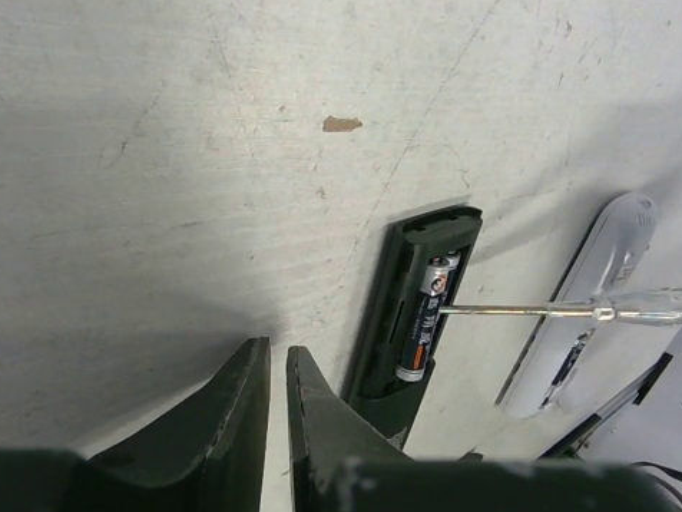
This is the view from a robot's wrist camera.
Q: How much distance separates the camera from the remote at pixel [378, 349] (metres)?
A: Looks like 0.181 m.
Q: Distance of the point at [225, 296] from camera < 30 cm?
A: yes
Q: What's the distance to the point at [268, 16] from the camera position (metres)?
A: 0.103 m or so.
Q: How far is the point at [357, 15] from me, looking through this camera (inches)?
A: The depth is 4.6 in.
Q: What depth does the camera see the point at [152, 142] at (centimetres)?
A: About 9.9 cm from the camera.
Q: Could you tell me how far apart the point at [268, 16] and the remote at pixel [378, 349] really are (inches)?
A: Roughly 4.3 in in a straight line.
